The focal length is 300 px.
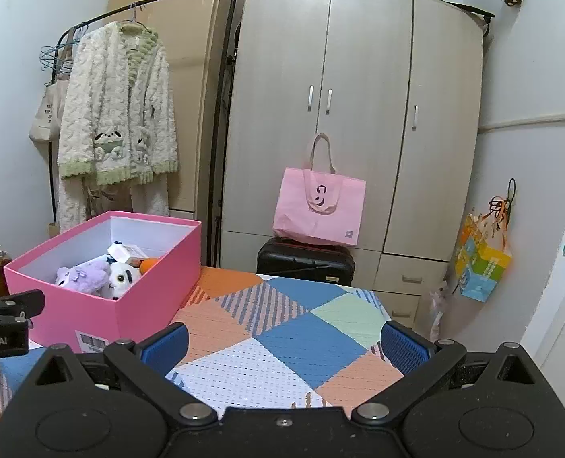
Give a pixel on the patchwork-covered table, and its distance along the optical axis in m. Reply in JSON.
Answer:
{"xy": [289, 340], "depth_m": 0.399}

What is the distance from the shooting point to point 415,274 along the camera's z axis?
125.0 centimetres

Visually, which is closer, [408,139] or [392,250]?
[408,139]

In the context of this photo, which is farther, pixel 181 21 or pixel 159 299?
pixel 181 21

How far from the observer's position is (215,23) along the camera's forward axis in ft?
3.727

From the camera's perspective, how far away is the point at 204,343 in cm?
36.8

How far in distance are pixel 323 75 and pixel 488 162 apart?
74.2 centimetres

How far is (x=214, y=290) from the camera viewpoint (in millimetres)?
508

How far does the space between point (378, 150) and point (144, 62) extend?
3.294 feet

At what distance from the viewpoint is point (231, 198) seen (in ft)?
4.036

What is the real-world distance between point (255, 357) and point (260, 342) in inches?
1.35

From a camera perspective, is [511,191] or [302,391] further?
[511,191]

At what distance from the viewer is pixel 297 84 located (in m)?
1.079

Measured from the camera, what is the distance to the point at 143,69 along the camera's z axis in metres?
0.991

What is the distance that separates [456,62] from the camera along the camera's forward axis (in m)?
0.967

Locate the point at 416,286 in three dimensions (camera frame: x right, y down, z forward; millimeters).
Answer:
(615, 255, 1267)

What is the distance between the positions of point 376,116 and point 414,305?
2.835ft

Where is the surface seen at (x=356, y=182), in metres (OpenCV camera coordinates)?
(0.273, -0.173, 1.084)
